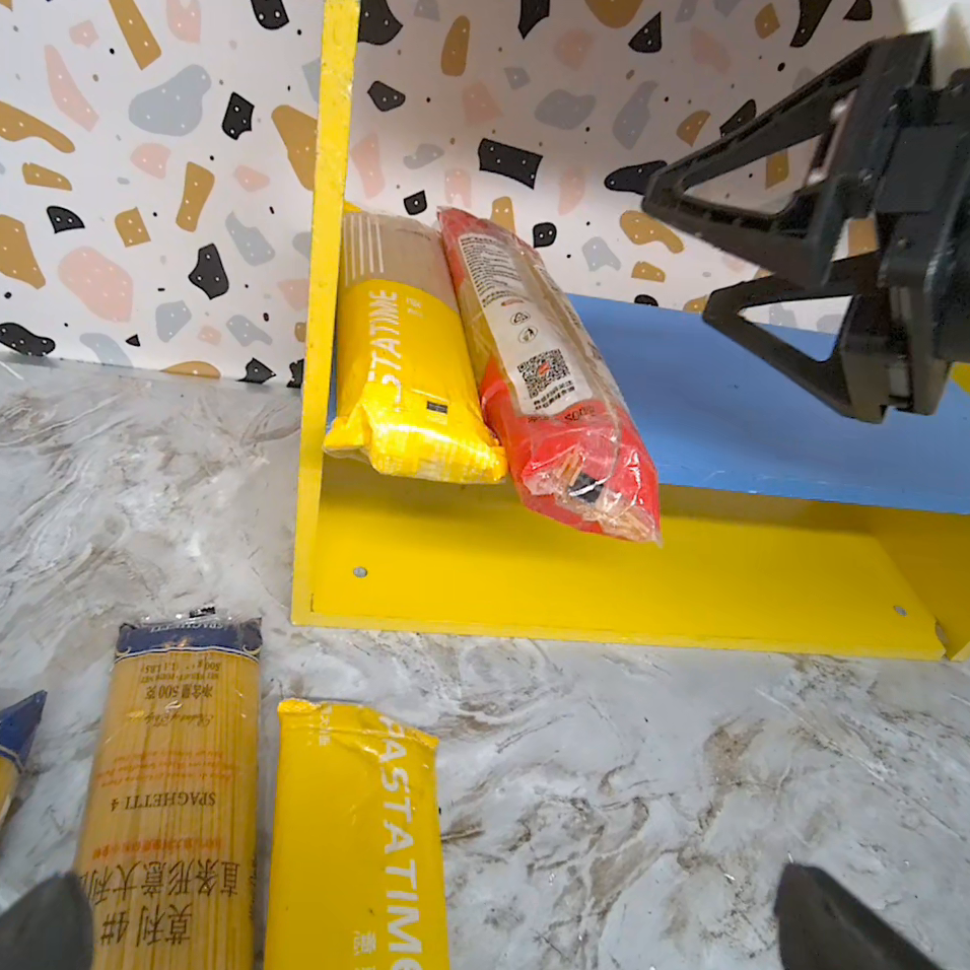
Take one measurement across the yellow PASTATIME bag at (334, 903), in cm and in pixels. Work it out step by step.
Real size ≈ 7.7 cm
Opposite edges: (269, 903), (444, 903)
Size in pixels = 444 − 269 = 175 px
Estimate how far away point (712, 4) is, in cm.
49.6
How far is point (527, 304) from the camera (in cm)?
38.8
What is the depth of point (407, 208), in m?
0.564
